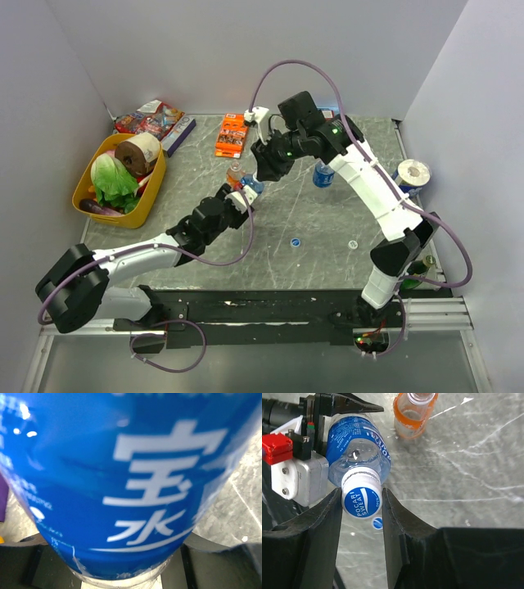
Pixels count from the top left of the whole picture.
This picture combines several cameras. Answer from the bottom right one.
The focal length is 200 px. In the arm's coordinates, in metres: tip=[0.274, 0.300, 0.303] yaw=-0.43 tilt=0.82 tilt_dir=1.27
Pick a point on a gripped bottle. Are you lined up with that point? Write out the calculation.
Gripped bottle: at (361, 499)
Spot straight below the gripper: (361, 493)
Gap right in the picture ≈ 0.002 m
Gap up in the picture ≈ -0.002 m
Picture right, in the arm's axes = (cos(yaw), sin(yaw)) = (cos(-0.43), sin(-0.43)) = (0.909, -0.417)
Picture up, in the arm's axes = (-sin(yaw), cos(yaw)) = (0.417, 0.909)
Move = gap right × picture right + gap up × picture up = 0.002 × (0.909, -0.417) + (-0.002) × (0.417, 0.909) = (0.001, -0.003) m
Goal = tip + move = (0.274, 0.300) + (0.001, -0.003) = (0.275, 0.297) m
Distance to move = √(0.001² + (-0.003)²) = 0.003 m
Lined up (within 0.02 m)? 0.003 < 0.02, so yes
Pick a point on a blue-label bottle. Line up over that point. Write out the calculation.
Blue-label bottle: at (355, 440)
Spot straight below the gripper: (361, 493)
Gap right in the picture ≈ -0.015 m
Gap up in the picture ≈ 0.044 m
Picture right, in the arm's axes = (cos(yaw), sin(yaw)) = (cos(-0.43), sin(-0.43)) = (0.909, -0.417)
Picture up, in the arm's axes = (-sin(yaw), cos(yaw)) = (0.417, 0.909)
Move = gap right × picture right + gap up × picture up = -0.015 × (0.909, -0.417) + 0.044 × (0.417, 0.909) = (0.005, 0.046) m
Goal = tip + move = (0.274, 0.300) + (0.005, 0.046) = (0.279, 0.346) m
Distance to move = √(0.005² + 0.046²) = 0.046 m
Lined up before the move (within 0.02 m)? 0.046 ≥ 0.02, so no
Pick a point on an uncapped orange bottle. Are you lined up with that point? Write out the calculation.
Uncapped orange bottle: at (415, 405)
Spot straight below the gripper: (361, 493)
Gap right in the picture ≈ 0.046 m
Gap up in the picture ≈ 0.086 m
Picture right, in the arm's axes = (cos(yaw), sin(yaw)) = (cos(-0.43), sin(-0.43)) = (0.909, -0.417)
Picture up, in the arm's axes = (-sin(yaw), cos(yaw)) = (0.417, 0.909)
Move = gap right × picture right + gap up × picture up = 0.046 × (0.909, -0.417) + 0.086 × (0.417, 0.909) = (0.078, 0.059) m
Goal = tip + move = (0.274, 0.300) + (0.078, 0.059) = (0.352, 0.359) m
Distance to move = √(0.078² + 0.059²) = 0.098 m
Lined up (within 0.02 m)? 0.098 ≥ 0.02, so no
